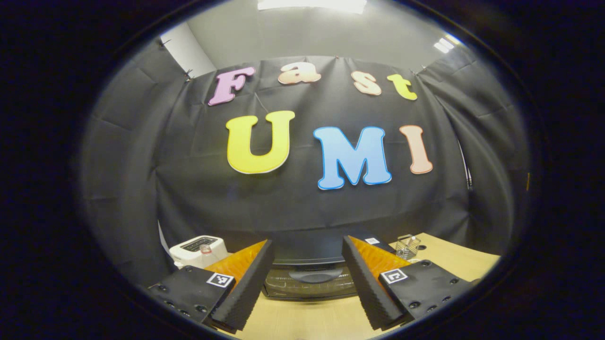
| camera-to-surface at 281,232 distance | 62.6 centimetres. |
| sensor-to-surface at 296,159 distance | 66.6 centimetres. |
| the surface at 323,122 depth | 69.8 centimetres. |
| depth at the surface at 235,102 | 73.4 centimetres. |
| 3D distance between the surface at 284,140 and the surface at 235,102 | 44.0 centimetres. |
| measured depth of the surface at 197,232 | 62.2 centimetres. |
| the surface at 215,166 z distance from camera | 64.4 centimetres. |
